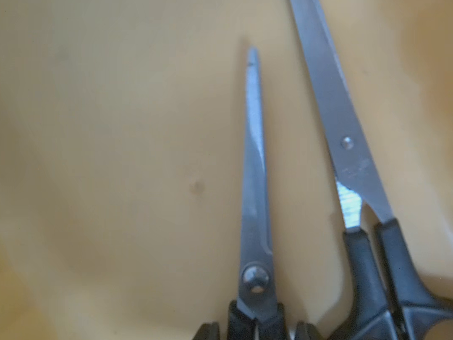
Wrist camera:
In the approach direction, what's the distance between the fingertips and the shorter silver-bladed scissors at (256, 193)?
Answer:
0.4in
Looking at the image, is the longer silver-bladed scissors at (336, 114) situated on the gripper's left or right?
Answer:
right
In the wrist view, how should the gripper be shifted to sit in line with the shorter silver-bladed scissors at (256, 193)?
Answer:
left by 0.1in, up by 1.7in
Would moving the gripper 1.1in in its pointing direction leave it still before the longer silver-bladed scissors at (336, 114)? Answer yes or no.
Answer:
no
